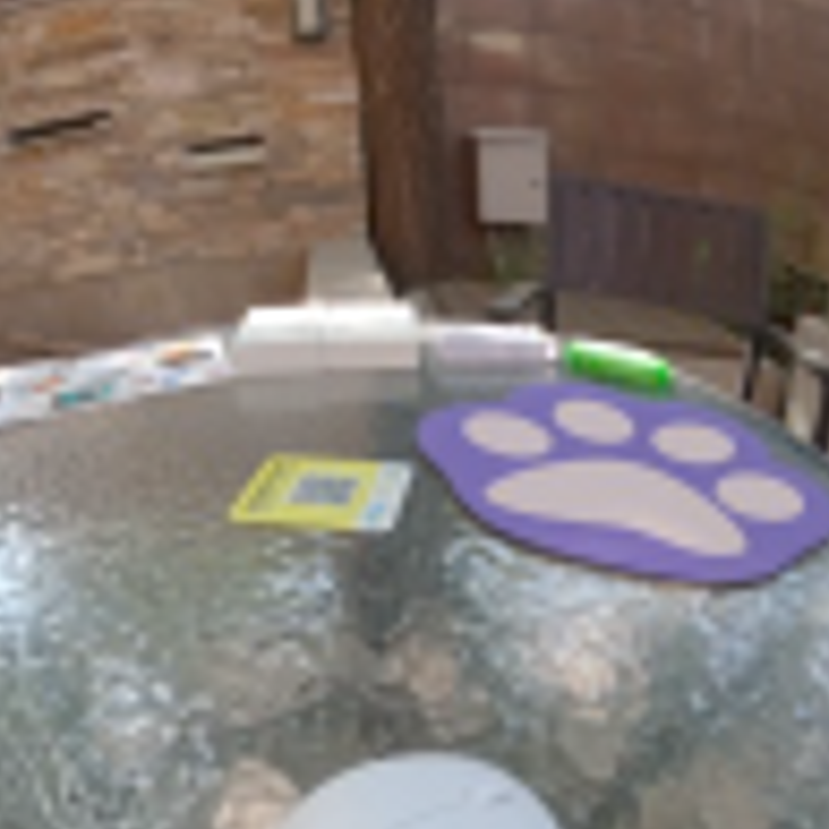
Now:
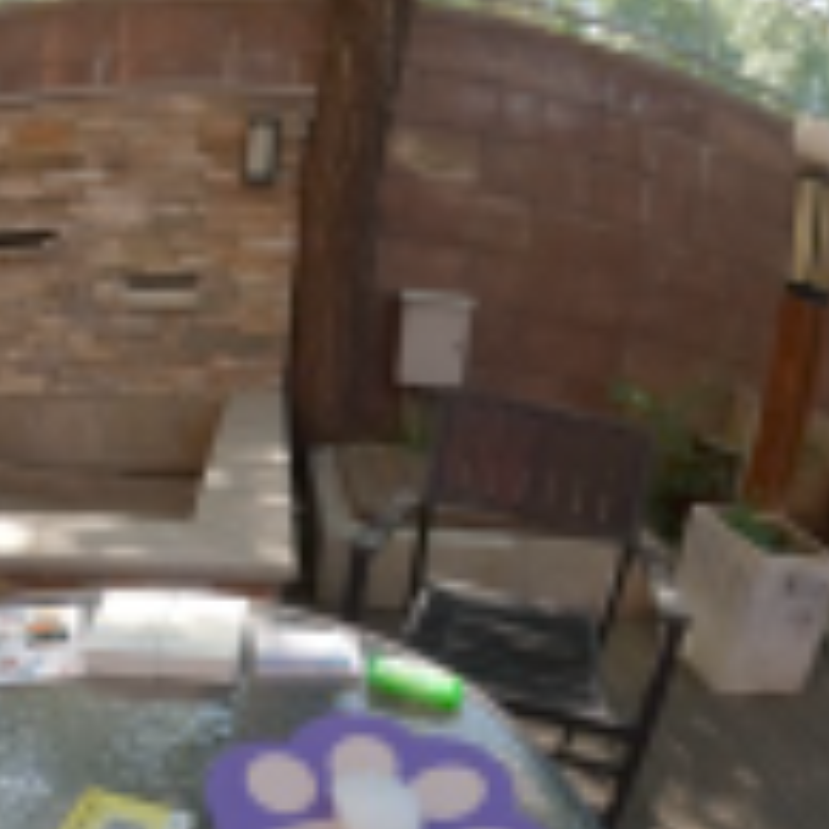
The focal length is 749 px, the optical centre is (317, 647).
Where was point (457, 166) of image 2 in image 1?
[507, 13]
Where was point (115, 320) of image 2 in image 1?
[182, 187]
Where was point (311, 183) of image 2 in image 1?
[364, 36]
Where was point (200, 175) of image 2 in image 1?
[249, 39]
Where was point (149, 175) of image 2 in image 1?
[196, 45]
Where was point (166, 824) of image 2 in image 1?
[381, 474]
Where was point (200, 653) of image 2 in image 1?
[372, 341]
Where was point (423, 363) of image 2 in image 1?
[504, 201]
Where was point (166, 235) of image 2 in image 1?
[224, 98]
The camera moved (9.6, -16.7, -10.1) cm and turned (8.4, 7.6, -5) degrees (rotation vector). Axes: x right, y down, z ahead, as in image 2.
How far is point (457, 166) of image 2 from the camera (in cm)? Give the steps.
In image 1: (507, 13)
Lens distortion: too large to triangulate
Estimated depth ≈ 285.1 cm
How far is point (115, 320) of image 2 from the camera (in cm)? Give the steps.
In image 1: (182, 187)
Lens distortion: too large to triangulate
Estimated depth ≈ 296.2 cm
